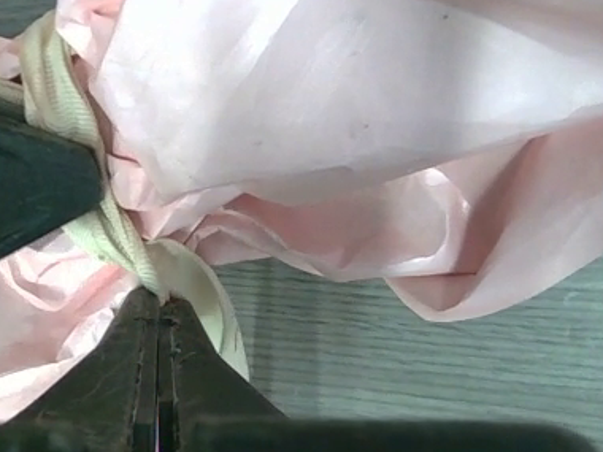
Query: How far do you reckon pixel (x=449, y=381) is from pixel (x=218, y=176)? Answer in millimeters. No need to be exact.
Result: 93
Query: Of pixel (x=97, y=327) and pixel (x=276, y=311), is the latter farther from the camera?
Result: Yes.
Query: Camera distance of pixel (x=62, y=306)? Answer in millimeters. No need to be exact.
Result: 143
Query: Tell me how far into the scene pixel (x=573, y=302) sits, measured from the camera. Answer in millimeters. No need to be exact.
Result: 163
